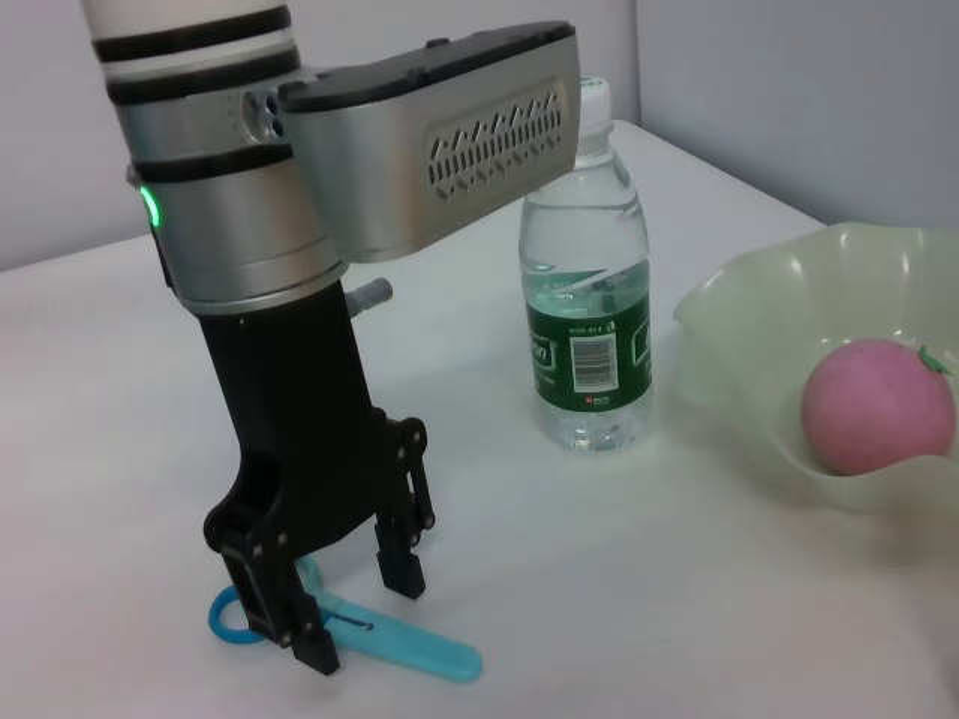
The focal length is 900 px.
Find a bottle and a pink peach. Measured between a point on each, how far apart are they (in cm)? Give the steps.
Bottle: pixel (588, 321), depth ≈ 41.6 cm
Pink peach: pixel (877, 406), depth ≈ 38.6 cm
Offset across the image ≈ 12.4 cm
Depth offset = 41.6 − 38.6 = 3.0 cm
Distance = √(offset across the image² + depth offset²) = √(12.4² + 3.0²) = 12.8 cm
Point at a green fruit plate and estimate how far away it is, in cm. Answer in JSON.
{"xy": [749, 321], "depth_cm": 48.7}
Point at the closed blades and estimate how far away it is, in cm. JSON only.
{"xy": [406, 649], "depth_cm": 36.5}
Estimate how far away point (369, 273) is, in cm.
66.6
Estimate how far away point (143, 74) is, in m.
0.243
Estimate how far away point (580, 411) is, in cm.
44.4
